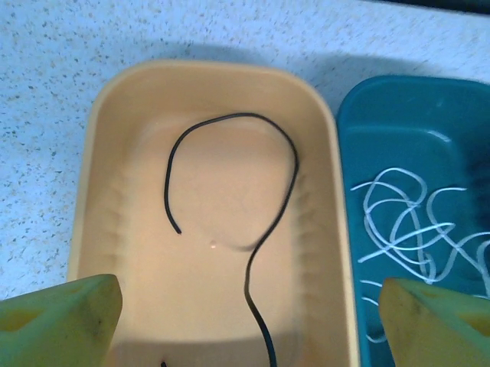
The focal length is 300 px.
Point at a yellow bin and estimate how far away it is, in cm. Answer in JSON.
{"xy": [186, 316], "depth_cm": 22.0}
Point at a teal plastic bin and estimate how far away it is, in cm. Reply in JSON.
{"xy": [424, 126], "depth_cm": 28.3}
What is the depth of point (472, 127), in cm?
26.5
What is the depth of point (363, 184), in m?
0.266
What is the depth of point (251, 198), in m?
0.251
